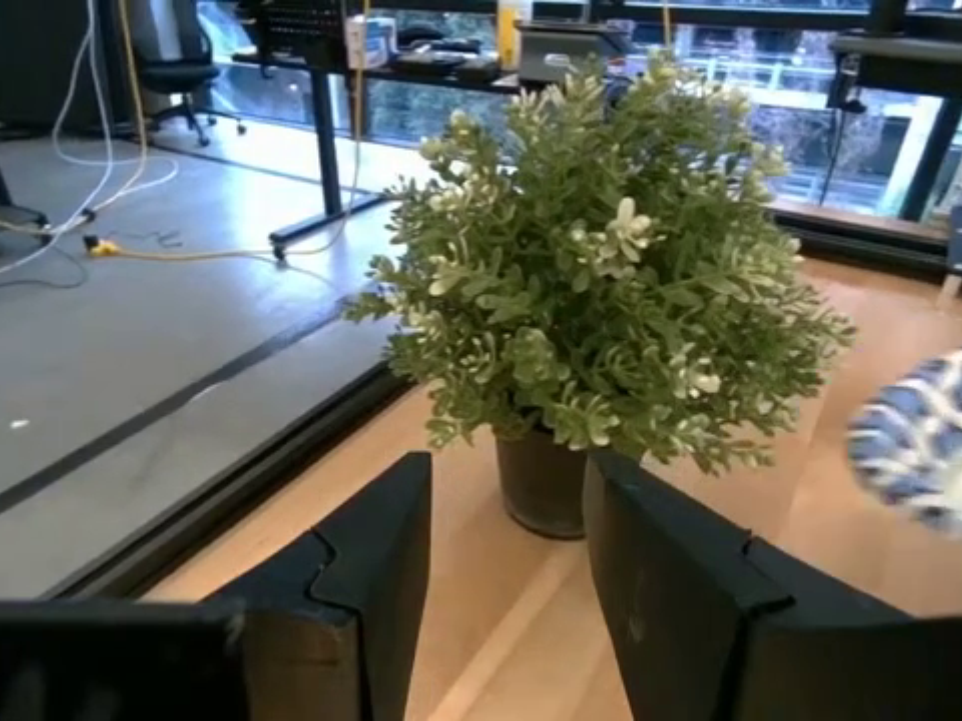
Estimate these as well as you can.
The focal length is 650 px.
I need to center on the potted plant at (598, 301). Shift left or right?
right
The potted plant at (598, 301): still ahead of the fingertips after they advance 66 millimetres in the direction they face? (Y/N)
Y
